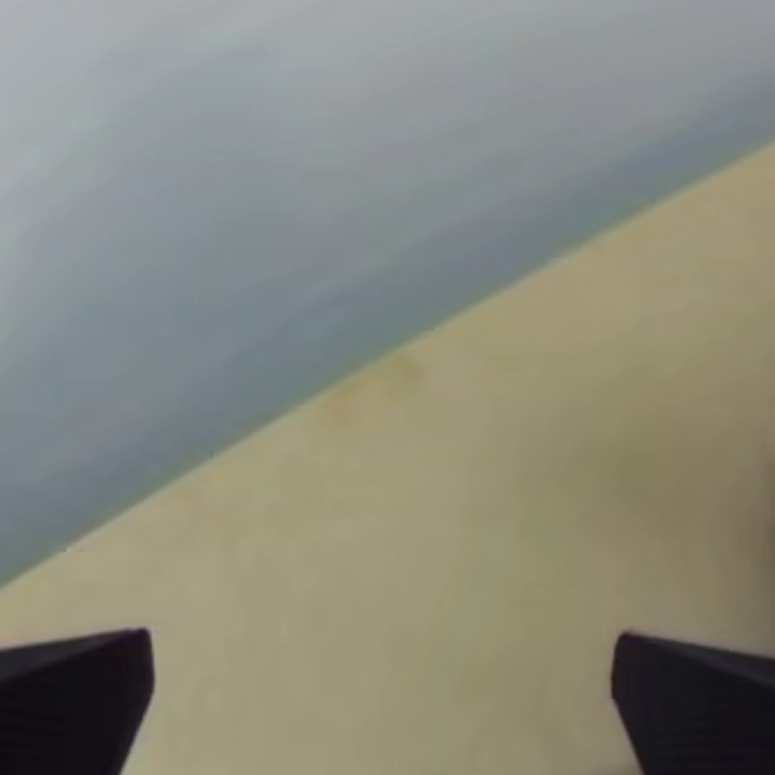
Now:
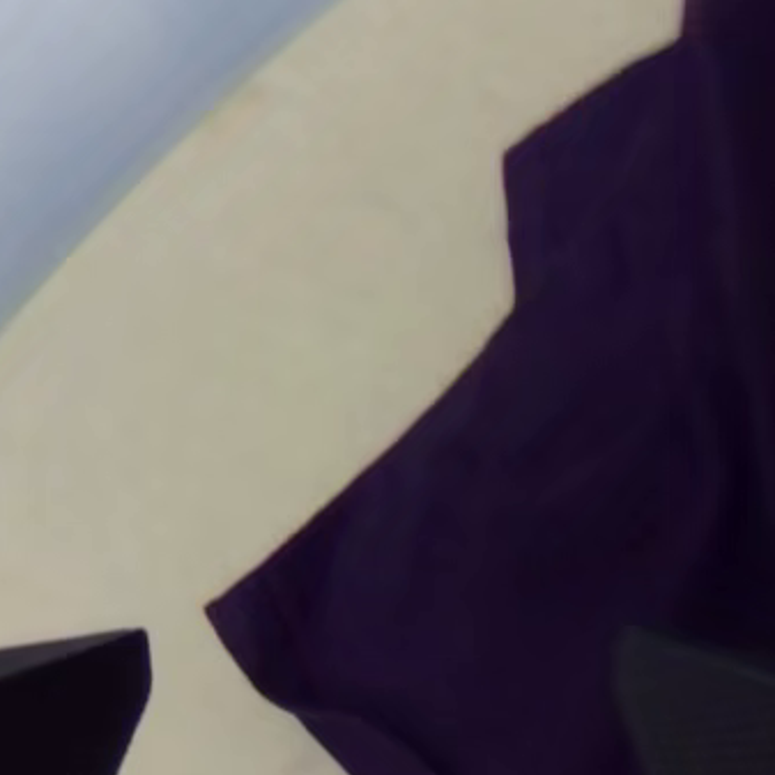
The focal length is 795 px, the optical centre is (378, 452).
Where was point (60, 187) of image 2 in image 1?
[141, 341]
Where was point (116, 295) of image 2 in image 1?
[167, 625]
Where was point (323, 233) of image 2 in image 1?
[452, 708]
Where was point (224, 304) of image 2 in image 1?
[299, 744]
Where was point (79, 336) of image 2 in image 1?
hidden
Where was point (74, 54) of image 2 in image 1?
[186, 186]
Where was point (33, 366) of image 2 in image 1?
hidden
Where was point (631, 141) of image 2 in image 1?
out of view
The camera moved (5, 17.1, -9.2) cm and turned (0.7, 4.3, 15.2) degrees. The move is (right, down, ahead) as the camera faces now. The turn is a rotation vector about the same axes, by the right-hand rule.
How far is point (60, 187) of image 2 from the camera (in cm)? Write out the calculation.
In image 1: (141, 341)
Lens distortion: too large to triangulate
Estimated depth ≈ 50.4 cm
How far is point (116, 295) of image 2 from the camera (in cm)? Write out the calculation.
In image 1: (167, 625)
Lens distortion: too large to triangulate
Estimated depth ≈ 37.8 cm
